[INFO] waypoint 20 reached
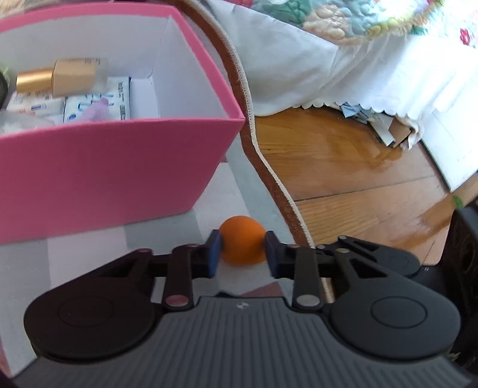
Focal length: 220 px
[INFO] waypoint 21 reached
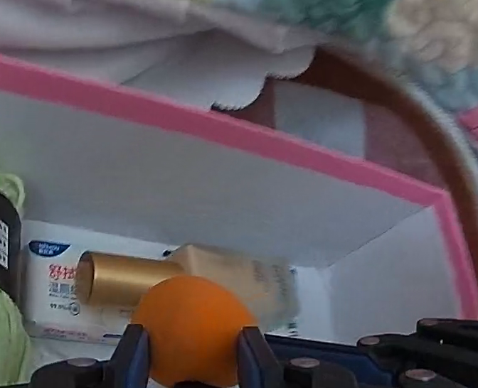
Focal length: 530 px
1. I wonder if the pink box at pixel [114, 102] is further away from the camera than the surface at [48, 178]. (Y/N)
N
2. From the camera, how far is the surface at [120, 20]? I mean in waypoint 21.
9.2 inches
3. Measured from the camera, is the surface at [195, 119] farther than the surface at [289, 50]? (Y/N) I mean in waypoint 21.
N
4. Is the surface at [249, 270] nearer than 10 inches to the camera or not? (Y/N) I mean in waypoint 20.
Y
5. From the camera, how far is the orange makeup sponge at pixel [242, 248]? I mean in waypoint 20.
5.8 inches
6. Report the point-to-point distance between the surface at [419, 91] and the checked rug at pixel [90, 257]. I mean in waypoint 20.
23.4 inches
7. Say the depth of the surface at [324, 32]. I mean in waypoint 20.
8.9 inches
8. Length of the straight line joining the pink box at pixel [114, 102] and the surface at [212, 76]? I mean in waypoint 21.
4.2 inches
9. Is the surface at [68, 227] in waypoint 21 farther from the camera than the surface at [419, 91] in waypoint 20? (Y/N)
N
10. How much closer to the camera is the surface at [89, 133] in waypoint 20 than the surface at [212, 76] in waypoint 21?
8.5 inches
